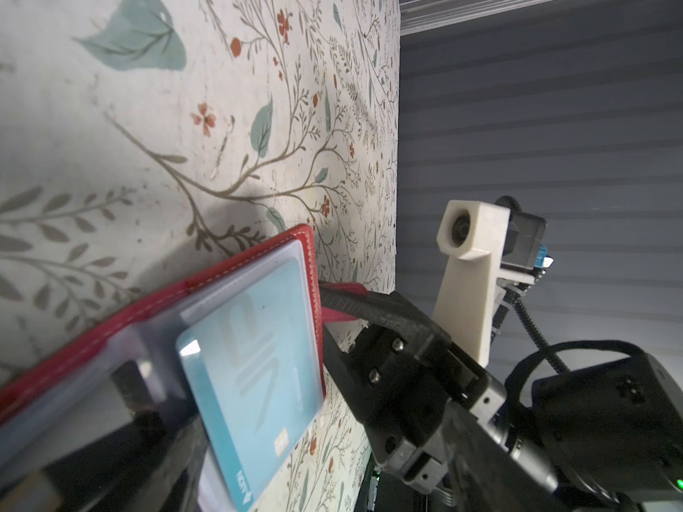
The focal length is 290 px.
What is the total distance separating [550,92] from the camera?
568mm

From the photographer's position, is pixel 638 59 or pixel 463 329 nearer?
pixel 463 329

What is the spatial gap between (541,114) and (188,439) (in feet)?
2.355

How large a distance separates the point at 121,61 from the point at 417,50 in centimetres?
70.2

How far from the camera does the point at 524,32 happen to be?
0.574 metres

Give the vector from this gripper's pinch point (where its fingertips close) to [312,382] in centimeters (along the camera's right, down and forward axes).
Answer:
(-0.7, 0.4, 4.0)

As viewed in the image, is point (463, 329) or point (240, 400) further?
point (463, 329)

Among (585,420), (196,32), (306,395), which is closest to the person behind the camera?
(196,32)

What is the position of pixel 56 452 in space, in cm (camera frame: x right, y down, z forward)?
(-5.7, 3.7, 5.4)

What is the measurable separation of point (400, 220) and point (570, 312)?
364 millimetres

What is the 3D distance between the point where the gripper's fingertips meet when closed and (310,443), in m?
0.135

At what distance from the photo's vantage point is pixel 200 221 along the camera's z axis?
0.100 meters

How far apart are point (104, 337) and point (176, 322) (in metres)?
0.016

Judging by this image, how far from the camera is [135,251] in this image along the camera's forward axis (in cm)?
7.7

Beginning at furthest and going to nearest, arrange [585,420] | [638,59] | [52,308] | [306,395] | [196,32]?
[638,59] → [585,420] → [306,395] → [196,32] → [52,308]

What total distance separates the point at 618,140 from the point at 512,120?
0.171m

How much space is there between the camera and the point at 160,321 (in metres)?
0.072

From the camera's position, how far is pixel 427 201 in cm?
64.4

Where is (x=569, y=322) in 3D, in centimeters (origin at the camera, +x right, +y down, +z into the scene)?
(44.0, 12.1, 58.7)

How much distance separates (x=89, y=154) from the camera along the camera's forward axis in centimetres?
6.5

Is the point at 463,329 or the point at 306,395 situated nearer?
the point at 306,395

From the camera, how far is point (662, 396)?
0.146 m

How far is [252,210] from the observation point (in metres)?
0.130

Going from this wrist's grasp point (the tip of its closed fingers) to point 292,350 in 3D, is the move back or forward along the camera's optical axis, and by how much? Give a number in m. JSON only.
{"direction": "forward", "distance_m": 0.025}

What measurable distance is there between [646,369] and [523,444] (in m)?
0.075

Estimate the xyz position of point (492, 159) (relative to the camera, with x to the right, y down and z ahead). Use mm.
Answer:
(304, -182, 603)

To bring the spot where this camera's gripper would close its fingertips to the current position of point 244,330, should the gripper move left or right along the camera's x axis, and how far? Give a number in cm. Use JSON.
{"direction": "left", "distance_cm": 2.6}
